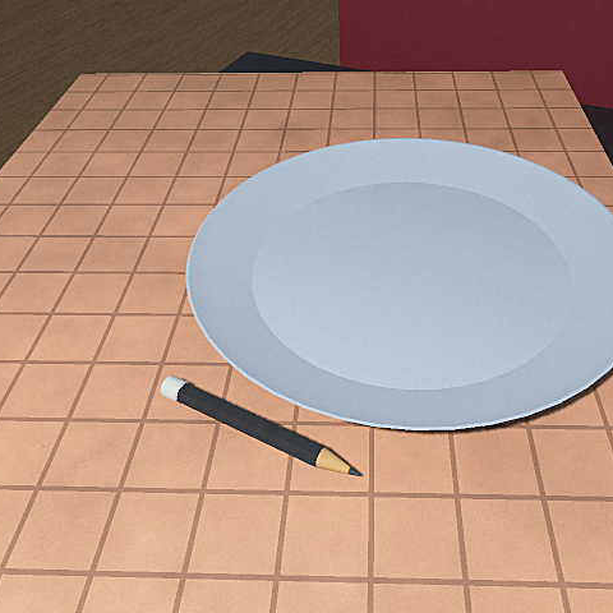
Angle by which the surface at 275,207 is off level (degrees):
23
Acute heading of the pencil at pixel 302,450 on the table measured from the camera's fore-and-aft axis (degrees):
55
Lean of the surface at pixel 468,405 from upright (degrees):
66
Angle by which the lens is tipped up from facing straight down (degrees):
47
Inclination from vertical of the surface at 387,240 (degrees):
90
